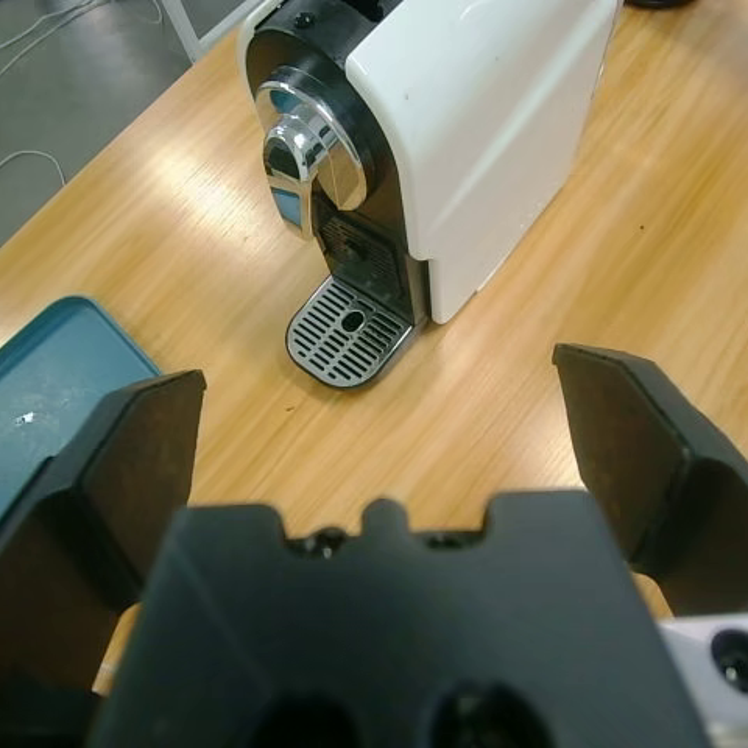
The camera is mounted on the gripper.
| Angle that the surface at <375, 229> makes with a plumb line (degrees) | 3 |
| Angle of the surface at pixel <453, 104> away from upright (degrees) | 10 |
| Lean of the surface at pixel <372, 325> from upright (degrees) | 87 |
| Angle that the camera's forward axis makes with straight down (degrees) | 24 |
